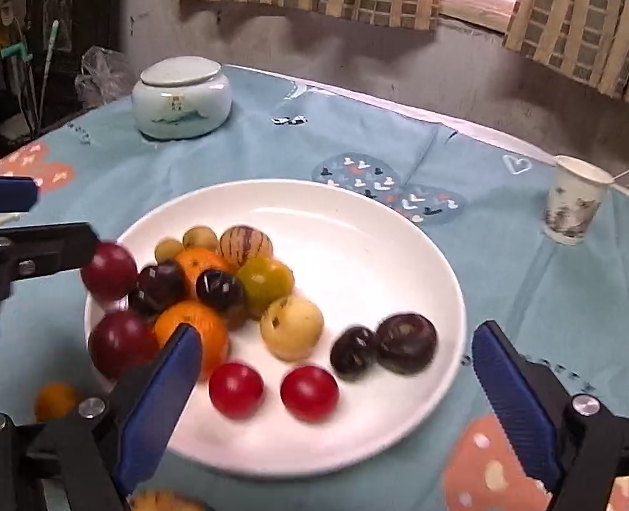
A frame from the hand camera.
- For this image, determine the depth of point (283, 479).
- 18.4cm
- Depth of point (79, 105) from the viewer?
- 127.3cm
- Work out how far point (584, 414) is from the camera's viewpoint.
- 6.3cm
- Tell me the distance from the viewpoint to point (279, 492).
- 17.8cm
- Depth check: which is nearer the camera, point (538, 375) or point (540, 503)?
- point (538, 375)
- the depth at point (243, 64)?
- 116.7cm
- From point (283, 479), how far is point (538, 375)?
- 15.7cm
